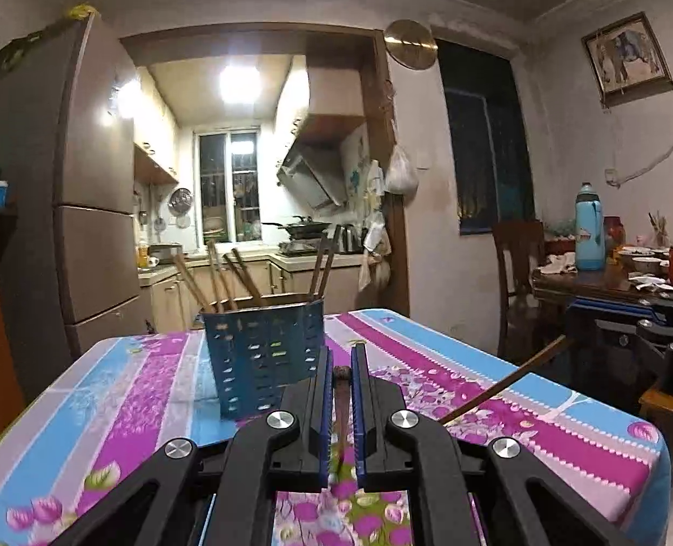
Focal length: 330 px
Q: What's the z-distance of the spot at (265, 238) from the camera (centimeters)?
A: about 376 centimeters
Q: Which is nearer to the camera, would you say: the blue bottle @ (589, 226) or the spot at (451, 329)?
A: the blue bottle @ (589, 226)
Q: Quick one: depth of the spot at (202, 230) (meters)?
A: about 3.56 meters
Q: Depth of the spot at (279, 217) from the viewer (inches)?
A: about 145 inches
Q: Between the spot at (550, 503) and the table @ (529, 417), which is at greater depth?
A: the table @ (529, 417)
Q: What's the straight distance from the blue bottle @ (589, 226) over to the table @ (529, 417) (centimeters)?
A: about 110 centimeters
